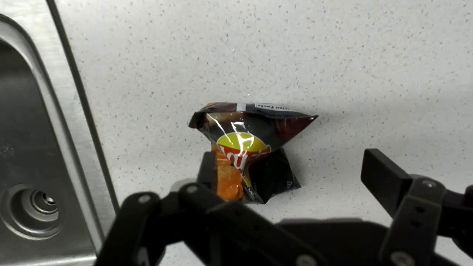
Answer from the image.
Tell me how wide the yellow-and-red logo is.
3.4cm

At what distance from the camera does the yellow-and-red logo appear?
24.6cm

